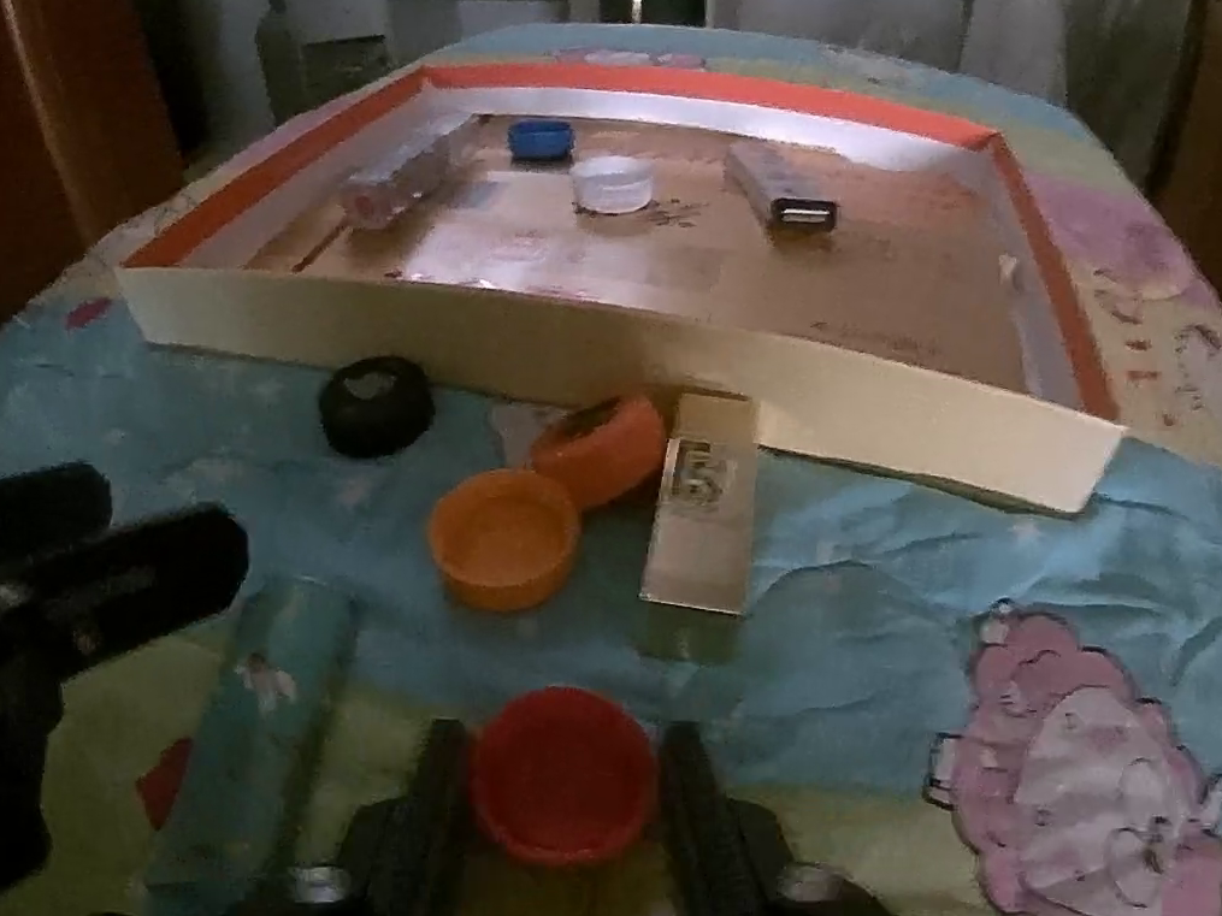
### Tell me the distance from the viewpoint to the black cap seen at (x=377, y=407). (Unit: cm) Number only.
17.9

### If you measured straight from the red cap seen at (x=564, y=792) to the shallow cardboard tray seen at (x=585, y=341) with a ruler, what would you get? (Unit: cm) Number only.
10.5

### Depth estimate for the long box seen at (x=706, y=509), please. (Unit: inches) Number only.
5.6

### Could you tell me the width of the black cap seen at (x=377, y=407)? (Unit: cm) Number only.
3.0

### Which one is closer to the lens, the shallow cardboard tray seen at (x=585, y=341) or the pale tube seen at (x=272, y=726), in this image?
pale tube

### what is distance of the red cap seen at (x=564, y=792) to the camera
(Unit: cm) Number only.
11.2

